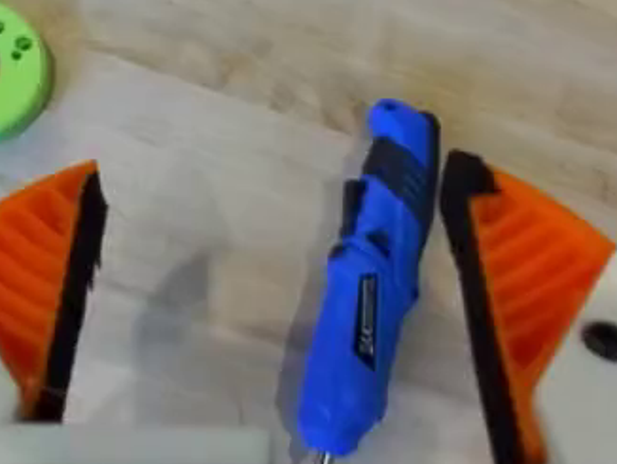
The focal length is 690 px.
<question>width of the blue screwdriver? (in meters) Just the number.</question>
<answer>0.047</answer>
<question>How long would the blue screwdriver be if I held it up to a ruler? (in meters) Just the number.</question>
<answer>0.196</answer>
